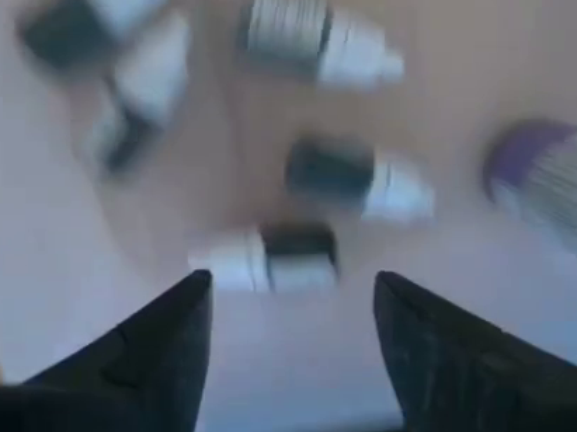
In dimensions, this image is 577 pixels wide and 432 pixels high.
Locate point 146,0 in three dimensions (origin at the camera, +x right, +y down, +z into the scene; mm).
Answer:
(-39, -60, 122)

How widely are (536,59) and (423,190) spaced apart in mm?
53

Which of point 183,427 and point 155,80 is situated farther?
point 155,80

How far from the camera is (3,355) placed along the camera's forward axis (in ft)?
0.545

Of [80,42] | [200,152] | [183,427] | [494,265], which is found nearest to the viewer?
[183,427]

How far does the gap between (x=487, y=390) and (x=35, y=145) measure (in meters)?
0.137

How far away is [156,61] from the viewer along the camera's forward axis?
12.9 cm

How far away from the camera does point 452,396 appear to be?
2.82 inches

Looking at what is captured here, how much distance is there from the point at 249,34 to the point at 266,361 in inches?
4.84

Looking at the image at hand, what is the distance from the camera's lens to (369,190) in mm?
156

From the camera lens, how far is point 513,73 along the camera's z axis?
0.493 ft

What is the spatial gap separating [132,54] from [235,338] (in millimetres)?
109

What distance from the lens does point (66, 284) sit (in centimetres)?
15.8

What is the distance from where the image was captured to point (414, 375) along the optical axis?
0.084m

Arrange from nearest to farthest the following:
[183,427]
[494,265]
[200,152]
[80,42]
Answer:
[183,427], [80,42], [200,152], [494,265]

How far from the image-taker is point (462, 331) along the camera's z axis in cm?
7.5

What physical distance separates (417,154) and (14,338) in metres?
0.162

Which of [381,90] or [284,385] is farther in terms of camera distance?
[284,385]

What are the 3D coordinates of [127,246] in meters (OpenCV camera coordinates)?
(-0.057, 0.010, 0.155)

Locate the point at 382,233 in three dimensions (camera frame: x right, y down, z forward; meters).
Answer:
(0.033, 0.006, 0.168)

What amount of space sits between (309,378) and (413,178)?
9.2 centimetres

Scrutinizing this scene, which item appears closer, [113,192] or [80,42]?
[80,42]

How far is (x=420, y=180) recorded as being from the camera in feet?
0.526
